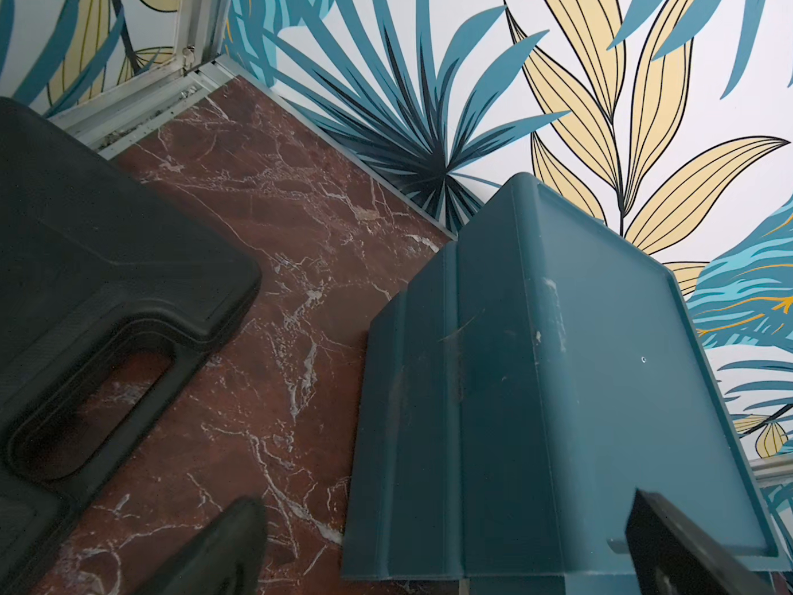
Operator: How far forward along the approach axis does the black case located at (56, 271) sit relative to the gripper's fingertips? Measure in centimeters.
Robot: ~13.4 cm
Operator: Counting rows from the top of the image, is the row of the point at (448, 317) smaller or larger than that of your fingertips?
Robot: smaller
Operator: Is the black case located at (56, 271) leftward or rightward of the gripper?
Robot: left
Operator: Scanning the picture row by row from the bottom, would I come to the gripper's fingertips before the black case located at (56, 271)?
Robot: yes
